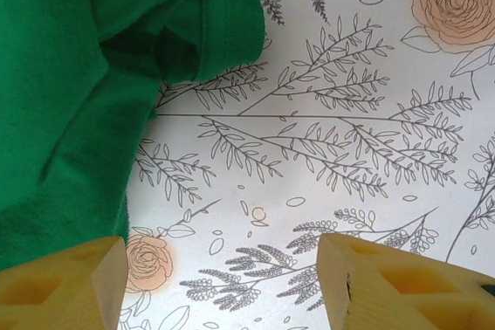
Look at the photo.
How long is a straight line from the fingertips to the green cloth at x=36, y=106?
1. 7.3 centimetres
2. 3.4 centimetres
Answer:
1
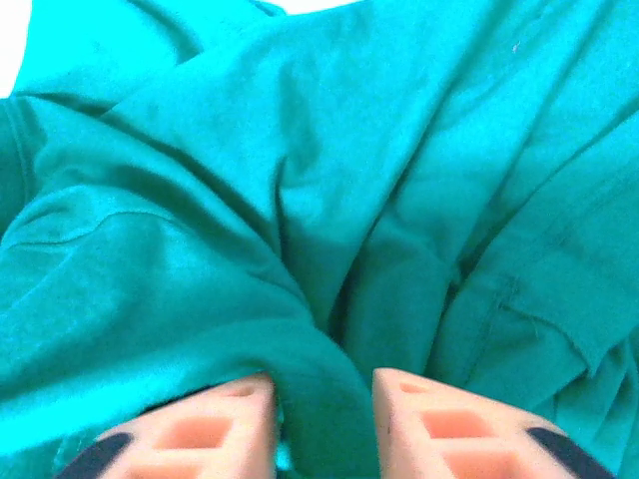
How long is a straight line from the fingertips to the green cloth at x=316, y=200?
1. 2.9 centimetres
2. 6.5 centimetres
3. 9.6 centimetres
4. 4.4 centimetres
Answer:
3
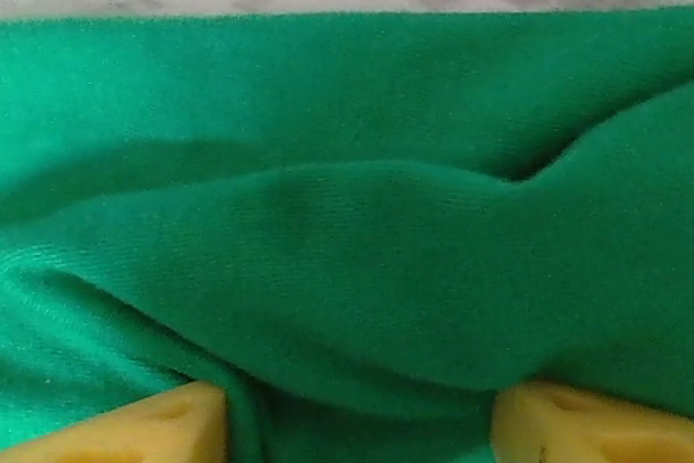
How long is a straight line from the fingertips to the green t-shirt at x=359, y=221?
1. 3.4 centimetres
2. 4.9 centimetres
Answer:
1
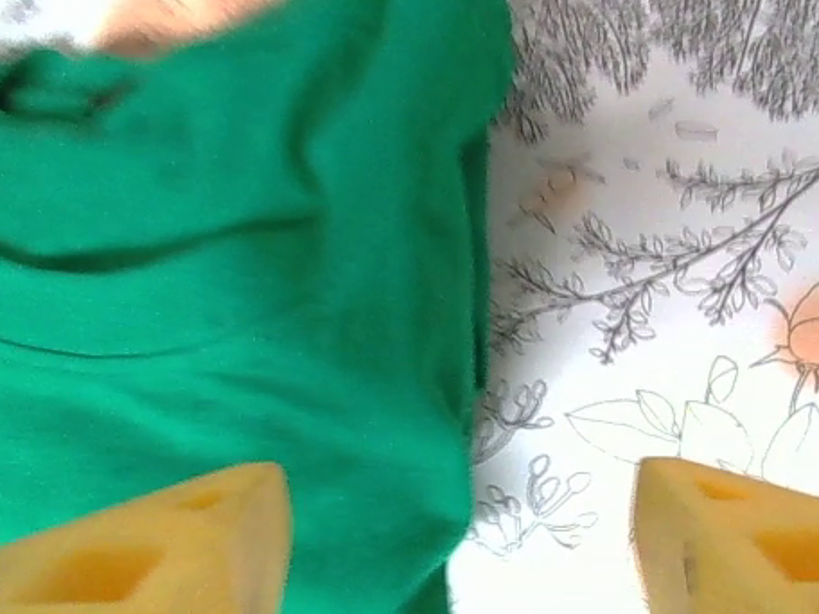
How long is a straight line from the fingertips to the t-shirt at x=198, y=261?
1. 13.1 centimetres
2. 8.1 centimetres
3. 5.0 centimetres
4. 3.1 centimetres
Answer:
2
